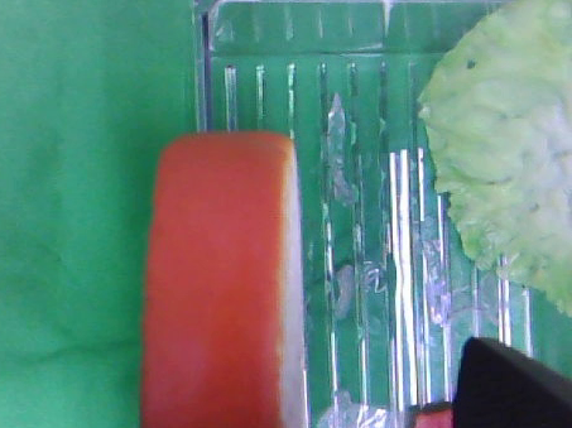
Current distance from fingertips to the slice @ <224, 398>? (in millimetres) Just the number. 34
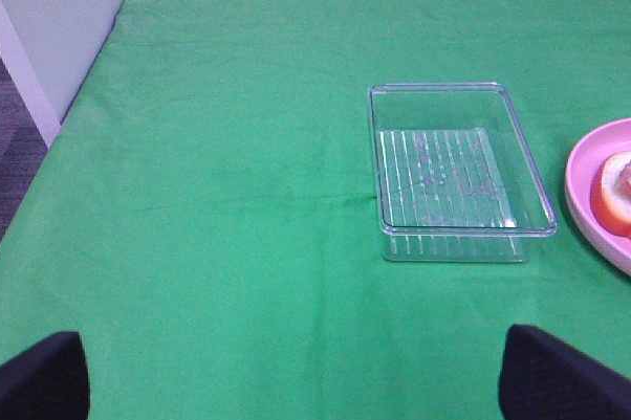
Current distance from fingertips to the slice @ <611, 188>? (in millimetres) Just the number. 440
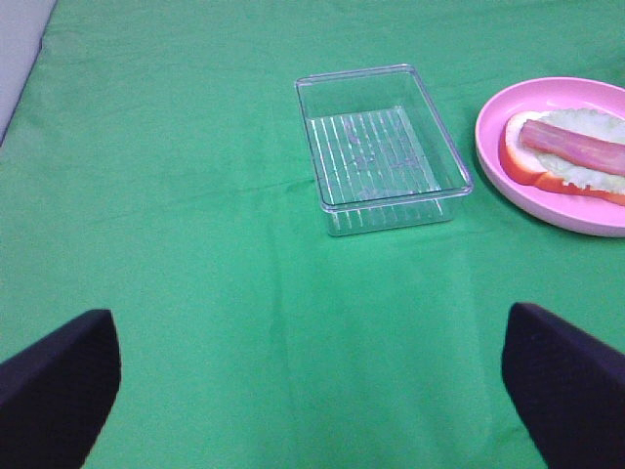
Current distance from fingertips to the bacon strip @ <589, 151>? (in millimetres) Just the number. 444
